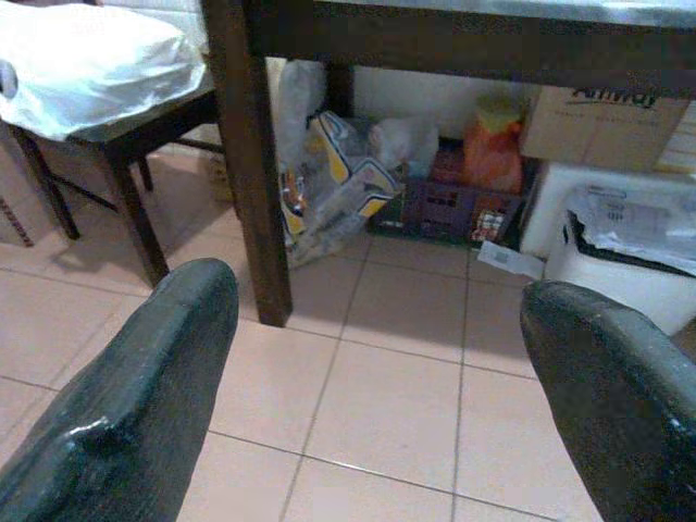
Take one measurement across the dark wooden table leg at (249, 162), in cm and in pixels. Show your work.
Actual size ≈ 8.1 cm
Edge pixels: (227, 165), (274, 159)
Size in pixels = √((274 - 227)² + (165 - 159)²) = 47 px
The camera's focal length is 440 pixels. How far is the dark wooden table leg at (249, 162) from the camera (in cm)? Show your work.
Depth = focal length · actual size / size in pixels = 440 · 8.1 / 47 = 75.8 cm
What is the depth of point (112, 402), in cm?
5.8
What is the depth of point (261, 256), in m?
0.878
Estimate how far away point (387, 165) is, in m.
1.148
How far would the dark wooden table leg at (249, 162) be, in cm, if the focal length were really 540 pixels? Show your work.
Depth = focal length · actual size / size in pixels = 540 · 8.1 / 47 = 93.1 cm
